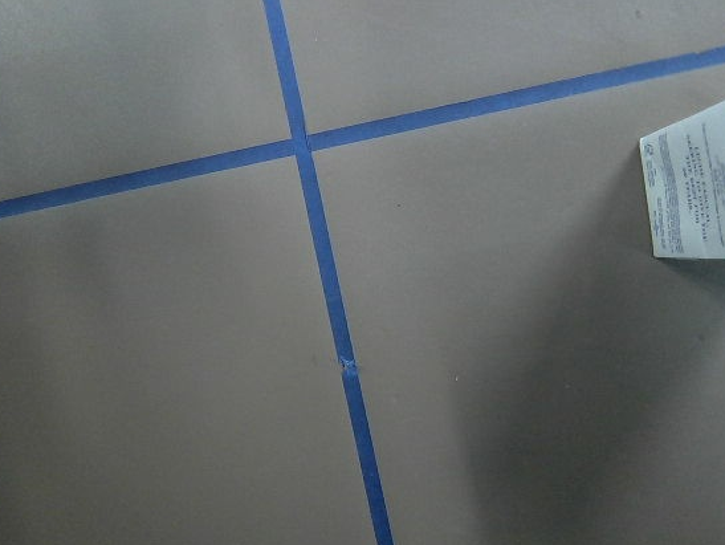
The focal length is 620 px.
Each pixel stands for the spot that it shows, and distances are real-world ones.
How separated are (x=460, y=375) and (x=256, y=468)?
0.443 feet

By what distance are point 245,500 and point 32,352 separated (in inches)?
6.20

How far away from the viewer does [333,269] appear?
14.36 inches

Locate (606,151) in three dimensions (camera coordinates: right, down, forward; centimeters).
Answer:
(14.1, -7.0, 35.5)

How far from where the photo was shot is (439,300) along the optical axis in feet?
1.192

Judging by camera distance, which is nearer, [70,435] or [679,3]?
[679,3]

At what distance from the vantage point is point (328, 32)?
1.170ft

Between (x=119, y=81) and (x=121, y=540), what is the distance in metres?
0.277

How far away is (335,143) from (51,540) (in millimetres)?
299

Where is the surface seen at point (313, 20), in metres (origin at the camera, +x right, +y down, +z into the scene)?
(-0.028, -0.146, 0.357)

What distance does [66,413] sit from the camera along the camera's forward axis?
14.77 inches

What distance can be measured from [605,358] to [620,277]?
4.8cm

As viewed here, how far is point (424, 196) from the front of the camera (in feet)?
1.182

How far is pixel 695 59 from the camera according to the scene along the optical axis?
0.350m

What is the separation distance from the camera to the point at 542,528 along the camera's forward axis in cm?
36.9

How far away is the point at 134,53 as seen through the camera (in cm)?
36.1

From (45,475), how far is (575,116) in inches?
15.09

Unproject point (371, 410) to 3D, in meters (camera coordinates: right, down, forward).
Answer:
(0.006, 0.082, 0.368)

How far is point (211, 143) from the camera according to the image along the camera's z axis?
1.190ft
